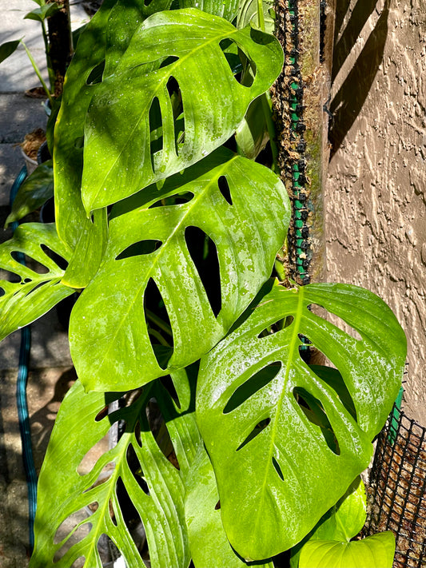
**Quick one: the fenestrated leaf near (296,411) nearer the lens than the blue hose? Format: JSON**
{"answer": true}

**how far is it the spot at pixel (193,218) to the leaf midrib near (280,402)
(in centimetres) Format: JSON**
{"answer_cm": 24.5}

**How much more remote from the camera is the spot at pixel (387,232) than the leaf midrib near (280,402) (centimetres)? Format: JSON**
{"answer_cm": 39.6}

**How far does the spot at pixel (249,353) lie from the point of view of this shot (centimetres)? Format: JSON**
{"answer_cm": 117.3}

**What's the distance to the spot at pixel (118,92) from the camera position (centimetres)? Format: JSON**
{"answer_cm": 110.1}

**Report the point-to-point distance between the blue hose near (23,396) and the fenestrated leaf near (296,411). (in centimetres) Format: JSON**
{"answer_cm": 96.4}

